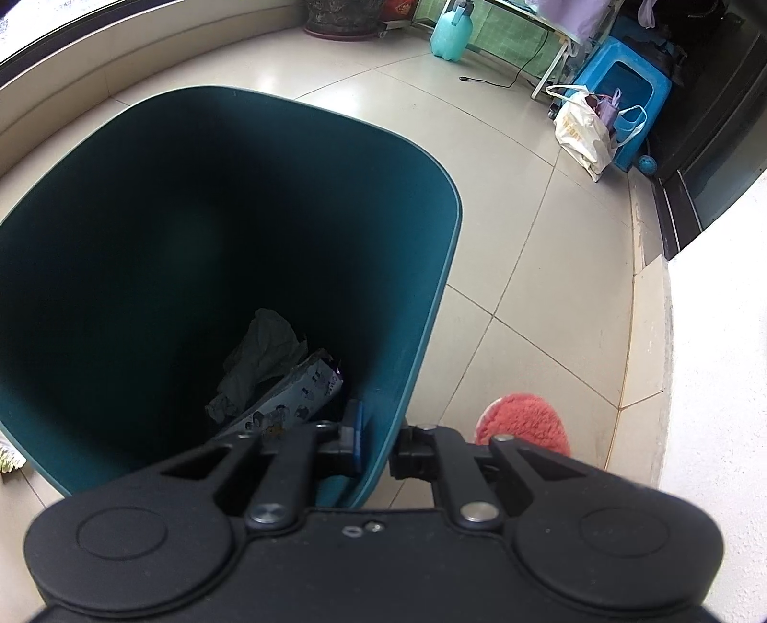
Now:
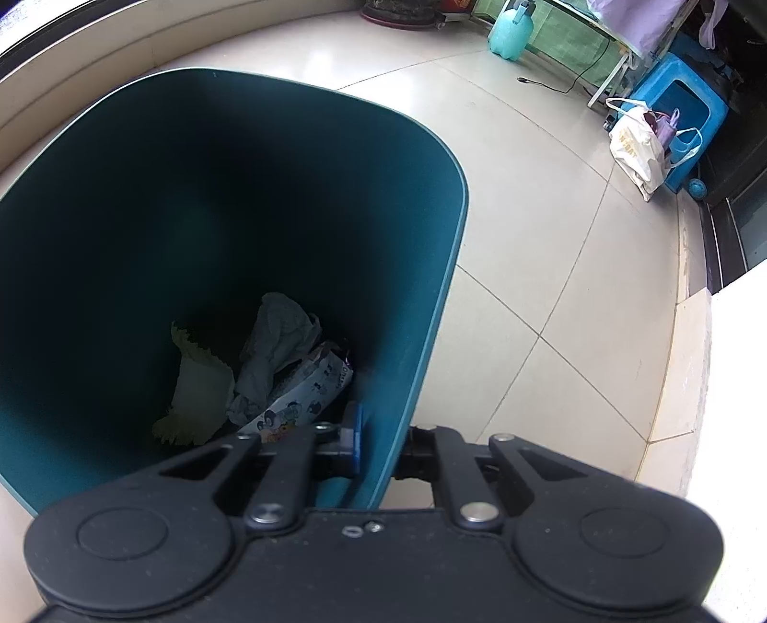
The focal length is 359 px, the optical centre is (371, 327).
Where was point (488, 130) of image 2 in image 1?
[431, 129]
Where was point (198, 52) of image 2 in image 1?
[147, 80]
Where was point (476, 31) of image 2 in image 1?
[418, 36]
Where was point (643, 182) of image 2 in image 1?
[590, 164]
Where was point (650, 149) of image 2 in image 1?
[594, 130]
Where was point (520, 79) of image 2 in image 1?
[463, 78]
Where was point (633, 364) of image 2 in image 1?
[593, 336]
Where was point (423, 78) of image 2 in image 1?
[366, 86]
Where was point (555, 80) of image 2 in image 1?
[498, 76]
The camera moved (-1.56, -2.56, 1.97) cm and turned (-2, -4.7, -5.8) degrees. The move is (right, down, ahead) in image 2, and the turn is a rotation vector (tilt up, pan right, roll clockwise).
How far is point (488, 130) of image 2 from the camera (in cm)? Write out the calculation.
In image 1: (431, 129)
Lens distortion: too large to triangulate
Depth by eye ≈ 66.8 cm
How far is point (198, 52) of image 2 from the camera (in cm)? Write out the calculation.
In image 1: (147, 80)
Lens distortion: too large to triangulate
Depth by eye ≈ 66.5 cm
